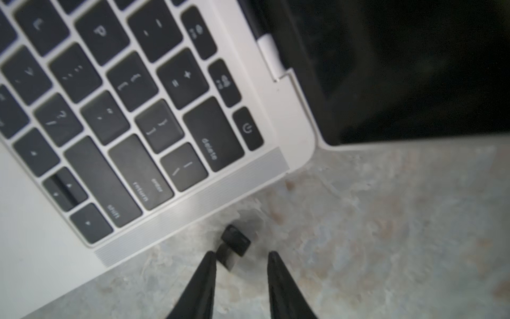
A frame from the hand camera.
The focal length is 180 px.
How far is the wireless mouse receiver at pixel 234,242 from the end of the gripper fingers? Report lengths in inches.
0.4

